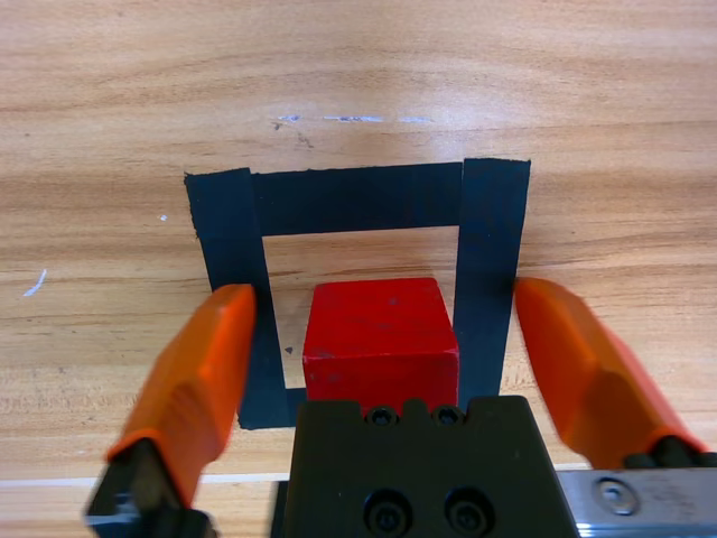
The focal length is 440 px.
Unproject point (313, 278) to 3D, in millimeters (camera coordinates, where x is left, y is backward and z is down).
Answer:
(15, -147, 2)

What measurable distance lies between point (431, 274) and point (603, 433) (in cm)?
6.8

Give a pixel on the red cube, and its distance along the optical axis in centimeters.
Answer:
(381, 336), 11.5 centimeters

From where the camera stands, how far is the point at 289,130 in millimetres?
125

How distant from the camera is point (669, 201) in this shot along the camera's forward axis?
13.5 cm

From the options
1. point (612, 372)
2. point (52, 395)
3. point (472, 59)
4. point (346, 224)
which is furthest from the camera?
point (52, 395)

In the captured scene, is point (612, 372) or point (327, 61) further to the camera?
point (327, 61)

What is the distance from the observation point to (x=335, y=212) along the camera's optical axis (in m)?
0.14

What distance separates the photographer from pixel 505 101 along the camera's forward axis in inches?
4.79

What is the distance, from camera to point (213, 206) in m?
0.14

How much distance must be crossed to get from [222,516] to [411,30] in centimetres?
21.1

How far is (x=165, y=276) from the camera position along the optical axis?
0.15m

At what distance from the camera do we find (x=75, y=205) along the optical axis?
13.5cm

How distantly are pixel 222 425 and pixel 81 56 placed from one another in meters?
0.10

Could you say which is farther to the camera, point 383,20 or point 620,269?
point 620,269

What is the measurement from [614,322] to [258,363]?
0.13 metres

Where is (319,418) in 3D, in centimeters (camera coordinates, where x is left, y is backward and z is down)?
(0.6, -6.7, 2.2)

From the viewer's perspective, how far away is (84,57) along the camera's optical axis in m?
0.12
